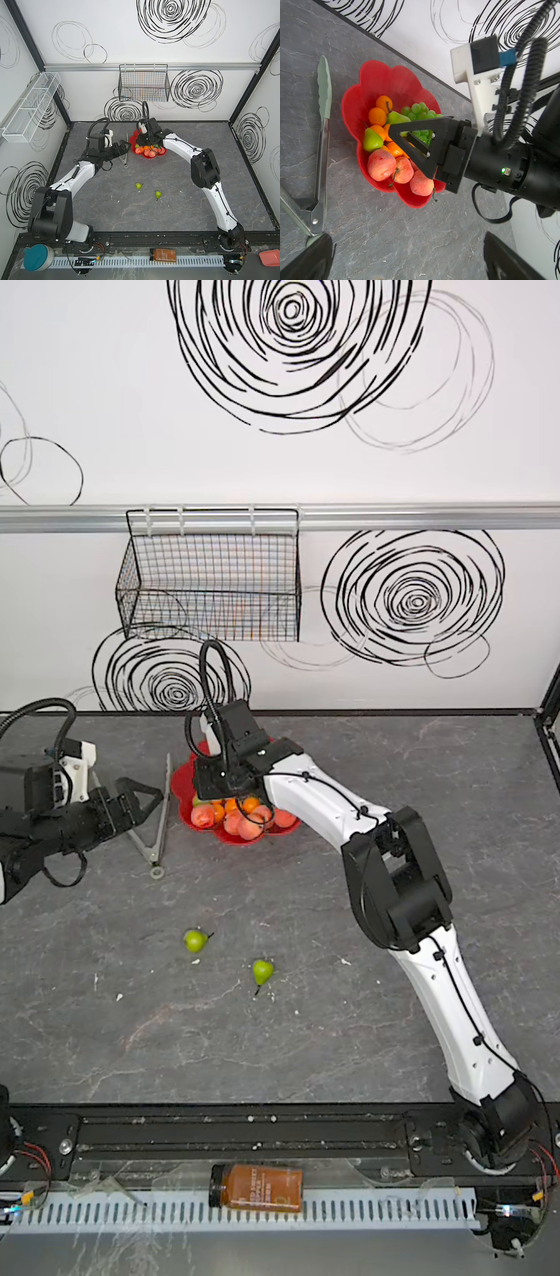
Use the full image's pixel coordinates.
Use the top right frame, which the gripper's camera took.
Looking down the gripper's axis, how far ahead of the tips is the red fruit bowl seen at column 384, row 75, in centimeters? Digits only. 26.6
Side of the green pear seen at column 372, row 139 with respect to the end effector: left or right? left
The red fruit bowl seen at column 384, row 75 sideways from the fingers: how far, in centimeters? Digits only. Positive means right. -4.2
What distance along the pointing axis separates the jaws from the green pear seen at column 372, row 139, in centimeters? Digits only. 16.2
